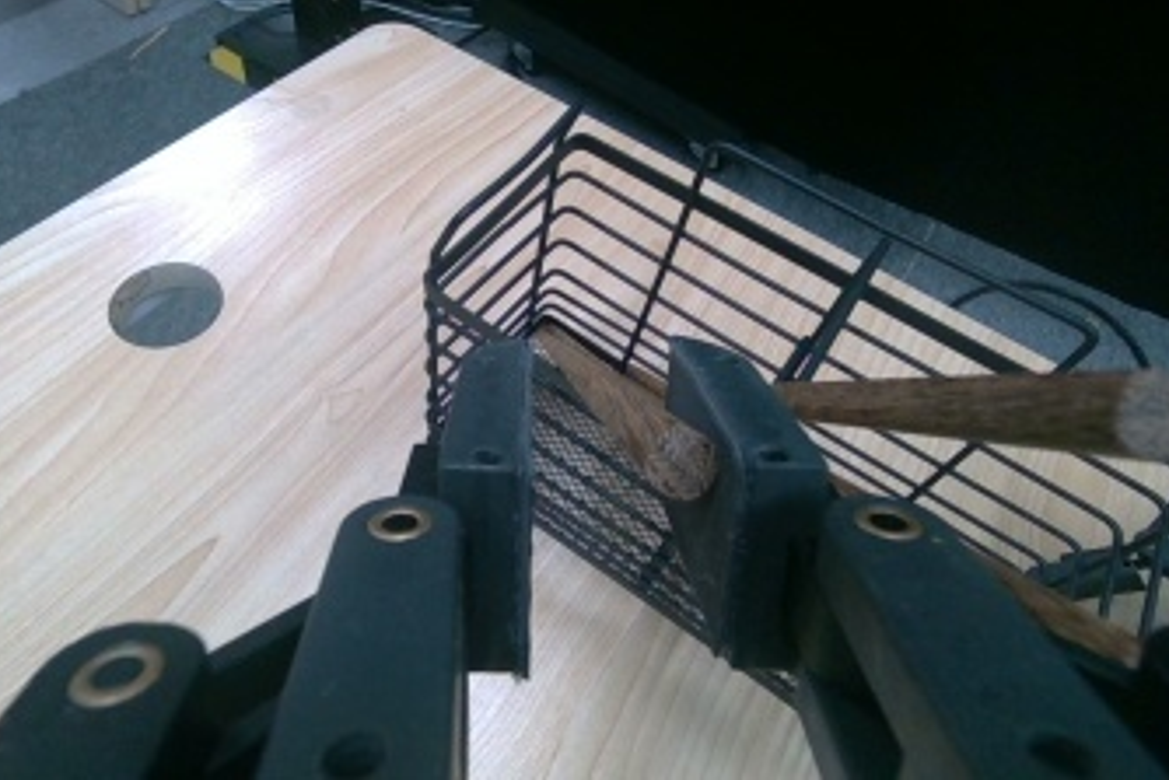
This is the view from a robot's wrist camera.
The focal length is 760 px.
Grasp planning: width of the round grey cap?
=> about 4.8 cm
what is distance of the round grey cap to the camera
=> about 34.7 cm
